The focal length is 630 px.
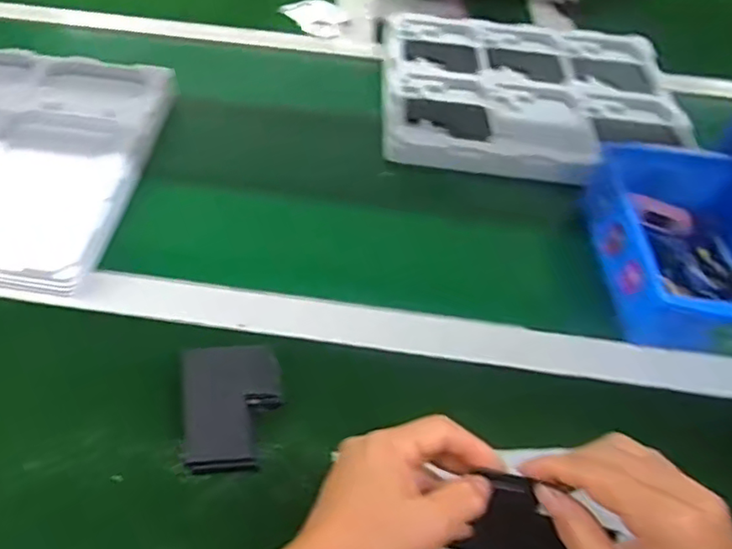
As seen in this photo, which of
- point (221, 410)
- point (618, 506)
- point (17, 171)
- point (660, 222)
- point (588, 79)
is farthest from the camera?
point (588, 79)

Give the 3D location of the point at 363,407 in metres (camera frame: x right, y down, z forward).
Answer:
(-0.004, 0.100, 0.473)

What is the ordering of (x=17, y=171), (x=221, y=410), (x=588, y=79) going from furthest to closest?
(x=588, y=79) > (x=17, y=171) > (x=221, y=410)

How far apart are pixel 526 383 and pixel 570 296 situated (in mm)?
324

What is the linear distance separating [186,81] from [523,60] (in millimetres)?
425

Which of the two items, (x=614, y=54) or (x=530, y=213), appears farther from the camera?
(x=614, y=54)

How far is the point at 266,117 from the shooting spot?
702 millimetres

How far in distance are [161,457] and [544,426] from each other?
0.286 meters

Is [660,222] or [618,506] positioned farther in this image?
[660,222]

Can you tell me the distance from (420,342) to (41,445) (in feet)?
0.964

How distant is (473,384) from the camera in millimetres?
507

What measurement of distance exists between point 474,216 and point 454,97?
147 mm

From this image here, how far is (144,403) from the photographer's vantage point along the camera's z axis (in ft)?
1.339

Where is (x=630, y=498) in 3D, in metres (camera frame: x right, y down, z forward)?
(0.125, 0.109, 0.329)

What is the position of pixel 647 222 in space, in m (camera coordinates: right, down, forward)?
(0.269, -0.049, 0.678)

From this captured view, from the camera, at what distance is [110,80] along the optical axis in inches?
25.25

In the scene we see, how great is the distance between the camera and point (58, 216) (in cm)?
49.1

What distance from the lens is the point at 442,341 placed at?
52.3 centimetres

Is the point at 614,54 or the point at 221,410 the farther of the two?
the point at 614,54

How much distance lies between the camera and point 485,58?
2.707 ft

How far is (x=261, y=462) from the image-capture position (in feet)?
1.323

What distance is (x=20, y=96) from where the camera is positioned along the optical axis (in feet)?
1.938

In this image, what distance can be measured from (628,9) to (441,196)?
2.433ft
